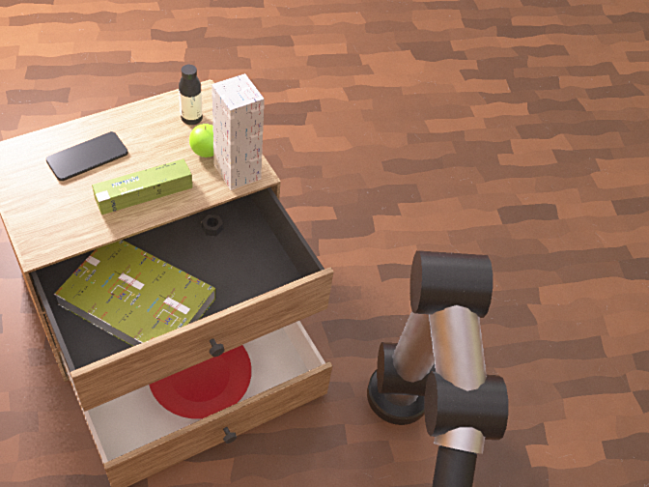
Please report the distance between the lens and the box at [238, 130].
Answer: Roughly 1.37 metres from the viewpoint.
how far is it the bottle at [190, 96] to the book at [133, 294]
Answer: I get 0.40 metres.
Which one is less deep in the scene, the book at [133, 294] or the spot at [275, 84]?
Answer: Looks like the book at [133, 294].
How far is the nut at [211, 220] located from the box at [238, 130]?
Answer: 0.28 metres
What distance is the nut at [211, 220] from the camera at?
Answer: Roughly 1.59 metres from the viewpoint.
